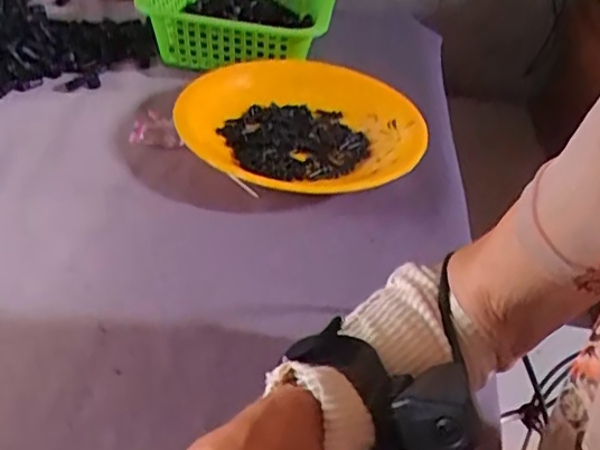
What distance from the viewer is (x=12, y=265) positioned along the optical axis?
47.8 centimetres

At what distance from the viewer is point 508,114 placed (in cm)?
177.7

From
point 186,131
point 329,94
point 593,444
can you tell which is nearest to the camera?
point 593,444

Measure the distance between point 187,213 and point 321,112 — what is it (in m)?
0.22

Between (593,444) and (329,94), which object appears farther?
(329,94)

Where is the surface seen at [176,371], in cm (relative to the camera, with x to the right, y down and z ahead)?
(-8.5, 10.0, 43.7)

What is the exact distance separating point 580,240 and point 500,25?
163.8 cm

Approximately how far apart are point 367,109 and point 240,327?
0.34 m

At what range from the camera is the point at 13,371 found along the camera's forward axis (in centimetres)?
41.6

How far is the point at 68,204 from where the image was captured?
0.55m

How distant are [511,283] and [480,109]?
150.0 centimetres

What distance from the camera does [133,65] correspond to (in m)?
0.78

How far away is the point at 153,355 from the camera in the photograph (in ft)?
1.46

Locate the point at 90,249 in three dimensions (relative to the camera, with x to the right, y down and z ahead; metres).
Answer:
(-0.166, 0.019, 0.505)

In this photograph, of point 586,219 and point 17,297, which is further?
point 17,297

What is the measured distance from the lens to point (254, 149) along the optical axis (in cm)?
63.8

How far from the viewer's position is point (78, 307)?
1.504 feet

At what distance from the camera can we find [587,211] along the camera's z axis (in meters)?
0.28

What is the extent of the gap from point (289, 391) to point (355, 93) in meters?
0.52

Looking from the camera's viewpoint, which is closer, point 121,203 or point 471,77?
point 121,203

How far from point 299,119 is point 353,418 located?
473 millimetres

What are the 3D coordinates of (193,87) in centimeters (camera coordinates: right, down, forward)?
(-11.0, -14.1, 65.4)

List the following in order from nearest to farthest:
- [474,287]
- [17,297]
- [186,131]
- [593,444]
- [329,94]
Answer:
[593,444]
[474,287]
[17,297]
[186,131]
[329,94]
